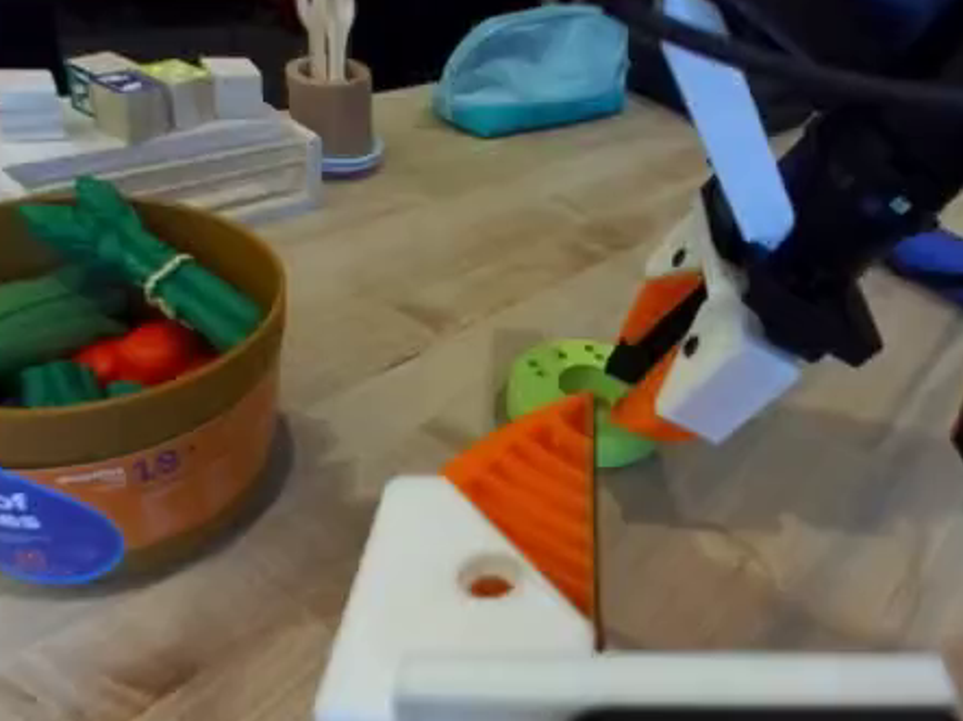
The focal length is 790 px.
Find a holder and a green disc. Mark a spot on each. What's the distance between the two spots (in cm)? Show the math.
Holder: pixel (329, 107), depth ≈ 55.8 cm
Green disc: pixel (557, 372), depth ≈ 42.6 cm
Difference across the image ≈ 25.1 cm
Depth difference = 55.8 - 42.6 = 13.2 cm
Distance = √(difference across the image² + depth difference²) = √(25.1² + 13.2²) = 28.4 cm
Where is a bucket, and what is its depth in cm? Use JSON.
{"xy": [138, 467], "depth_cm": 26.0}
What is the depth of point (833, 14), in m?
0.237
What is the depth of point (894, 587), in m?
0.379
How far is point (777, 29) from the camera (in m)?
0.249
